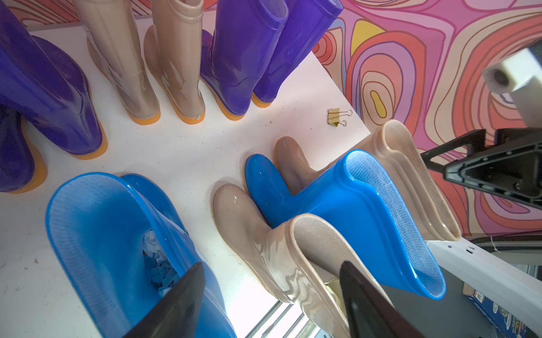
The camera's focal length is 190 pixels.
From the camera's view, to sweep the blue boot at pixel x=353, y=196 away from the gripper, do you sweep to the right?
yes
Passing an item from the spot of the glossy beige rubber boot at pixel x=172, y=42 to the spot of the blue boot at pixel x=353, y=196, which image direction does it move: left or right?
right
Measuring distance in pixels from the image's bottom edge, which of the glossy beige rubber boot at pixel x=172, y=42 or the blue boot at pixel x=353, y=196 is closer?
the blue boot
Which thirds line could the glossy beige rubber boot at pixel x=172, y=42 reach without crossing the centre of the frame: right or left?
left
